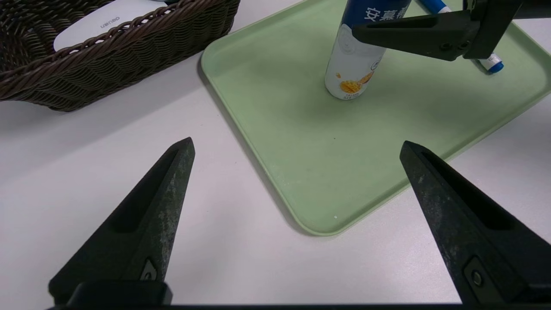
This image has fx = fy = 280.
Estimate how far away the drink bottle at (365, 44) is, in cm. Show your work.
True size: about 4.7 cm
Edge pixels: (338, 31), (383, 54)
Size in pixels = sqrt((383 - 338)^2 + (54 - 31)^2) = 51 px
Depth = focal length * true size / size in pixels = 280 * 4.7 / 51 = 25.8 cm
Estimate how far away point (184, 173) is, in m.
0.110
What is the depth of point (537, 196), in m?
0.295
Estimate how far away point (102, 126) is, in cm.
32.1
